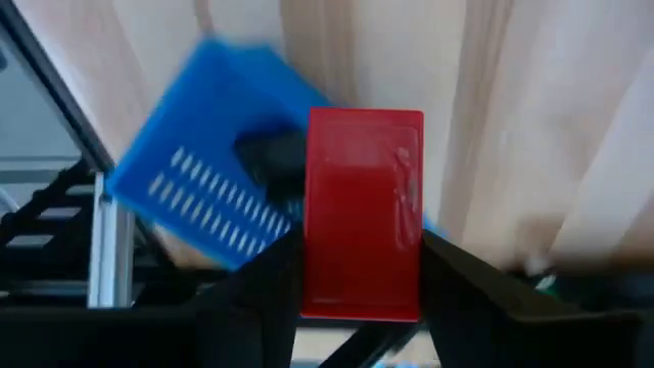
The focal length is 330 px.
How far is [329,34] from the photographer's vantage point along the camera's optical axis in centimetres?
16.9

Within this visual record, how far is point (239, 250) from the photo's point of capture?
221 millimetres

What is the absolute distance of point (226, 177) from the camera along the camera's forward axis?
8.54 inches

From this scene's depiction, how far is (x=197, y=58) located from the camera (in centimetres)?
13.1

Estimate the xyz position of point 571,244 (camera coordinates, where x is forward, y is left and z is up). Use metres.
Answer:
(0.244, -0.181, -0.044)

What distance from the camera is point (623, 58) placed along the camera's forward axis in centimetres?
16.3

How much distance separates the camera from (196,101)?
16.2 cm

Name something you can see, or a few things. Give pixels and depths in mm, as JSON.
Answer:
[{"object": "blue tray", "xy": [198, 199], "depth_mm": 212}]

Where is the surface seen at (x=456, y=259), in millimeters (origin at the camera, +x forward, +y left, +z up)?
(81, -32, -18)

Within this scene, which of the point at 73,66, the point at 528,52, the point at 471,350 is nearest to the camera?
the point at 471,350

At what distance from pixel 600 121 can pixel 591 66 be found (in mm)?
35

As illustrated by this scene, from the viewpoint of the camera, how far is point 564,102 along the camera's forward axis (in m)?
0.179

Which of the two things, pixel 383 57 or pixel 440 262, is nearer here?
pixel 440 262

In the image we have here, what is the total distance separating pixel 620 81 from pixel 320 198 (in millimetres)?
179

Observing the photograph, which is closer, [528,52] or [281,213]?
[528,52]

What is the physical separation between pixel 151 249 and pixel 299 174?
0.576ft

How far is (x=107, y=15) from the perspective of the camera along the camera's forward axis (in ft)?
0.568

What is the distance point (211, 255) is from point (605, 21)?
0.241 metres
